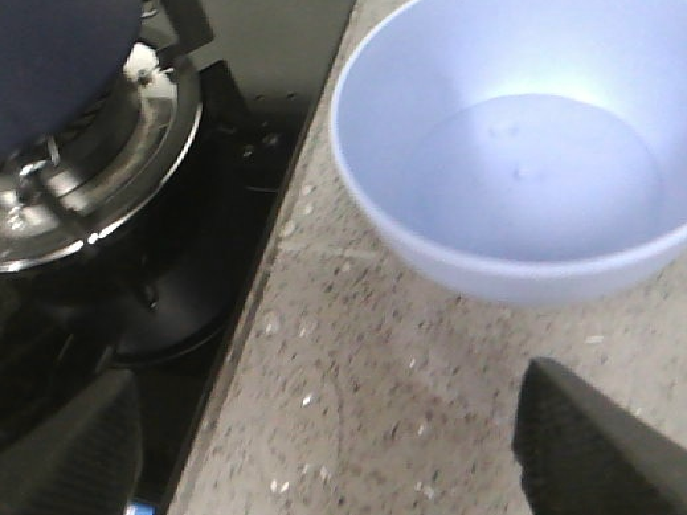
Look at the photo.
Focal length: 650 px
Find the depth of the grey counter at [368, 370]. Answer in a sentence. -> I'd estimate 0.267 metres.
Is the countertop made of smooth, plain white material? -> No, it's speckled and greyish-brown.
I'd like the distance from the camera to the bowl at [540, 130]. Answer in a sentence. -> I'd estimate 0.293 metres.
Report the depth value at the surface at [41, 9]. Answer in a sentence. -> It's about 0.246 metres away.
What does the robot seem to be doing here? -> It seems to be reaching toward or handling a container on a kitchen counter next to a stove.
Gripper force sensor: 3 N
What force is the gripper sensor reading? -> The gripper force sensor reads 3 N.
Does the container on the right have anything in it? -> No, the part of its inside that can be seen looks empty.
